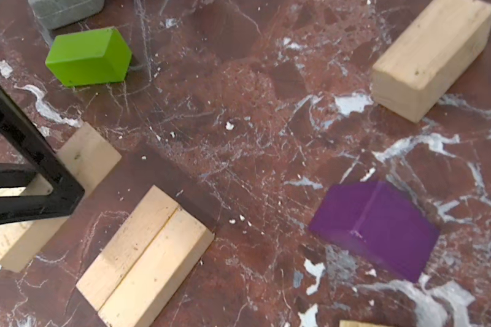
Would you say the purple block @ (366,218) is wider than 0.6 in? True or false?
True
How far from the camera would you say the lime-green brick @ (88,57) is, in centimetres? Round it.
Maybe 33 cm.
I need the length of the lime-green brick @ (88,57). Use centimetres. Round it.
It's about 7 cm long.
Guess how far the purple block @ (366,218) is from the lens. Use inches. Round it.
It's about 8 in away.
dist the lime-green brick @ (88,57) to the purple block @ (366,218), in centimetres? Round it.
Approximately 24 cm.
